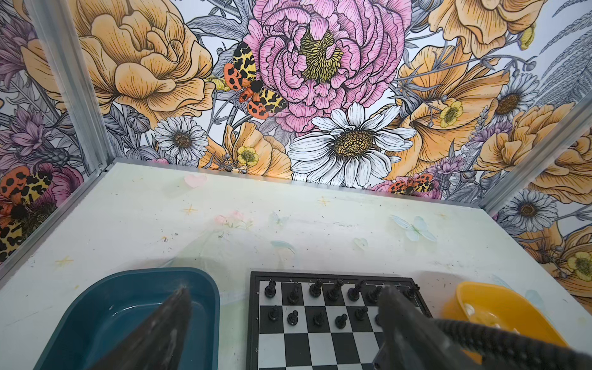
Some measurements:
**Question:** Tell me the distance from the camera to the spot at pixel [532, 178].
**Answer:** About 689 mm

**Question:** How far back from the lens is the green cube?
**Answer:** I'd need a view that shows the green cube, and this one doesn't.

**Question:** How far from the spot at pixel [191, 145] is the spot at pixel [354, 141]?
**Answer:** About 436 mm

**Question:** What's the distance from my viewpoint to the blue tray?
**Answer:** About 252 mm

